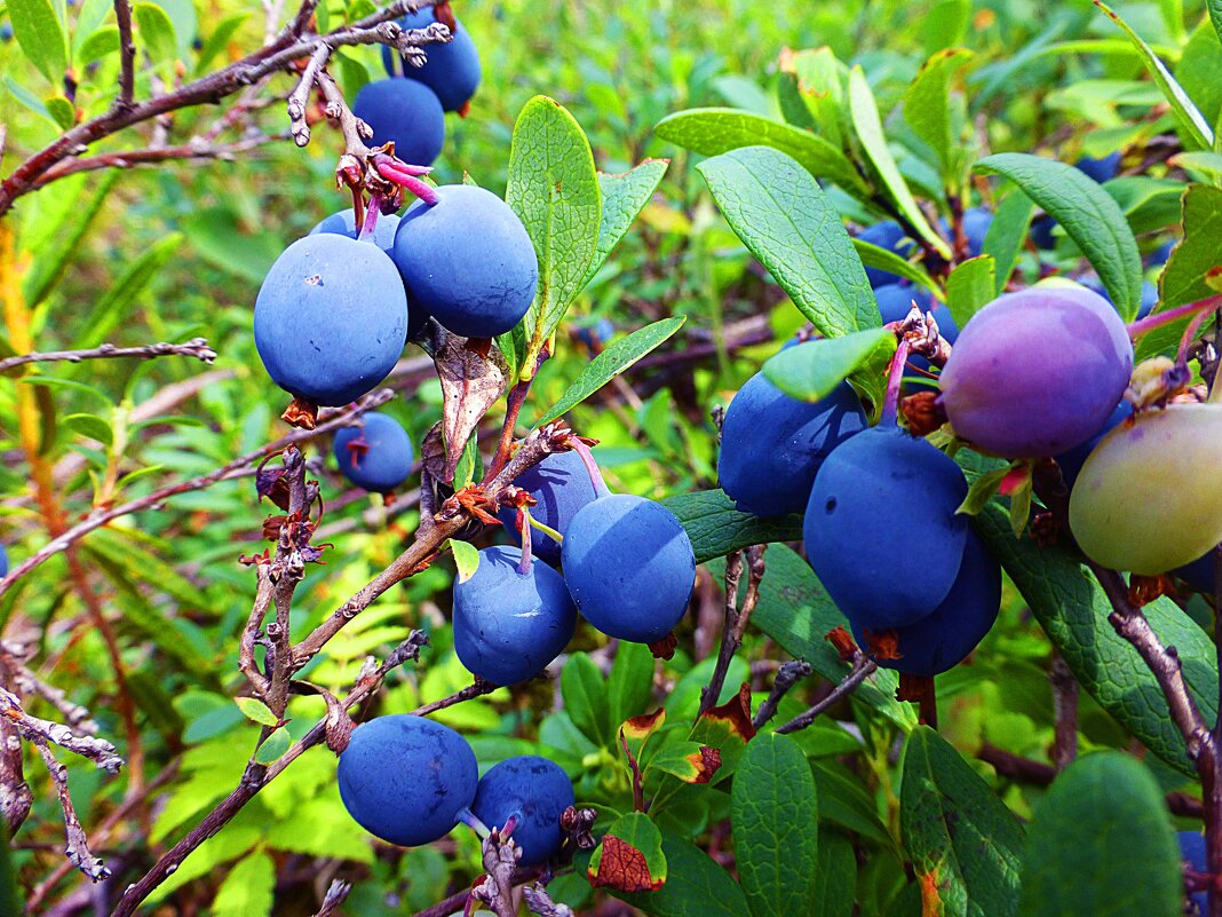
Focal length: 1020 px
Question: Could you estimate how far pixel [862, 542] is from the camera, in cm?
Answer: 5.5 cm or so.

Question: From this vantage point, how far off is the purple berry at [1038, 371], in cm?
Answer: Maybe 5.3 cm.

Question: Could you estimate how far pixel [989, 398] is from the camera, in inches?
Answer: Maybe 2.1 in.

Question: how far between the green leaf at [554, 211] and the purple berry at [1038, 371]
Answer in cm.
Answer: The distance is about 3.5 cm.

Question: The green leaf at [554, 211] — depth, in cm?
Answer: That's 7.2 cm.

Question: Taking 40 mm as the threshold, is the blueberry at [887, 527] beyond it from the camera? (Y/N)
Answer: Y.

